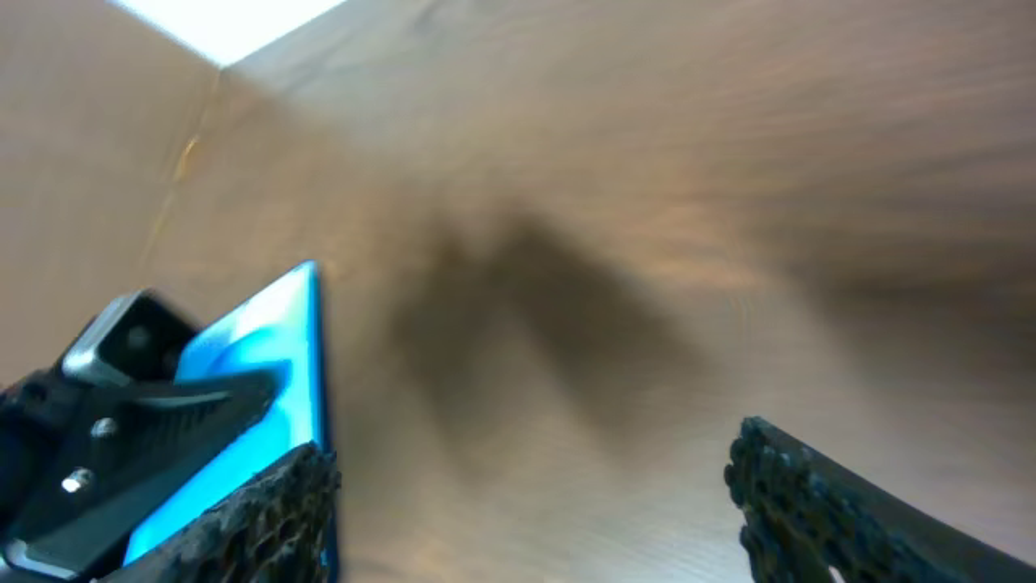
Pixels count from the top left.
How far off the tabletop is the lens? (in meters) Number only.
0.240
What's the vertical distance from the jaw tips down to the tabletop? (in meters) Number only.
0.159
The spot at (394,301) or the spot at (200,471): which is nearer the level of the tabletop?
spot at (394,301)
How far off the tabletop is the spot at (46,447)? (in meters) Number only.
0.187
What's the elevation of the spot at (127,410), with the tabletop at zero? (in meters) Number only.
0.173
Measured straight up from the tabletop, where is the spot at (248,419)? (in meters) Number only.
0.151
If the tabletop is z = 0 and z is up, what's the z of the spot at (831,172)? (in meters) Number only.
0.000
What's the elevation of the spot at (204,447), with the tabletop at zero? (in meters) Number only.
0.159
